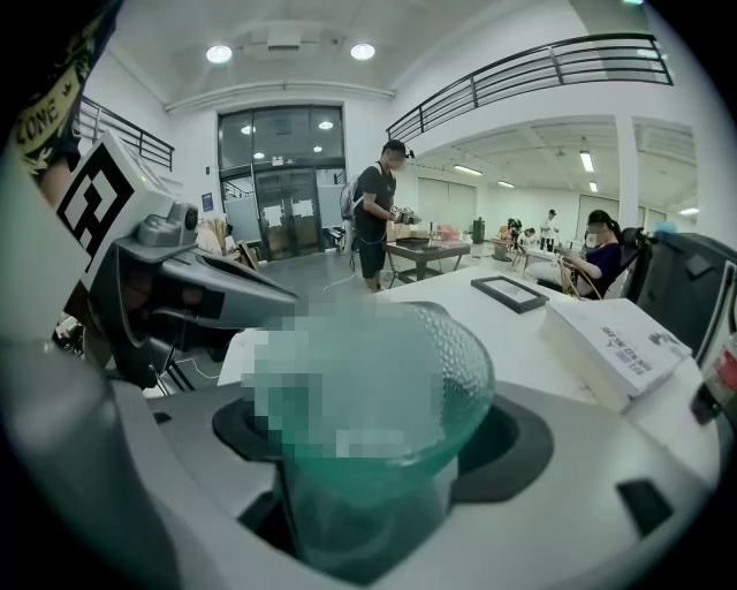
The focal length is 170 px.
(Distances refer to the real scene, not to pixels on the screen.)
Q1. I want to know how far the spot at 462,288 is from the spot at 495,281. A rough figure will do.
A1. Estimated: 0.1 m.

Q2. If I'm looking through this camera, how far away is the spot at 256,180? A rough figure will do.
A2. It's 3.6 m away.

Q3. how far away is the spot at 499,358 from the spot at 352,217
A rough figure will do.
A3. Around 1.6 m, point to point.

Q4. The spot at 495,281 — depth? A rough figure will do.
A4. Looks like 0.4 m.

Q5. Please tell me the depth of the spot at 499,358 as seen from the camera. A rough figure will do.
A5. Roughly 0.2 m from the viewpoint.

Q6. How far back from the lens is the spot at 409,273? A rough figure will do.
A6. Approximately 1.8 m.

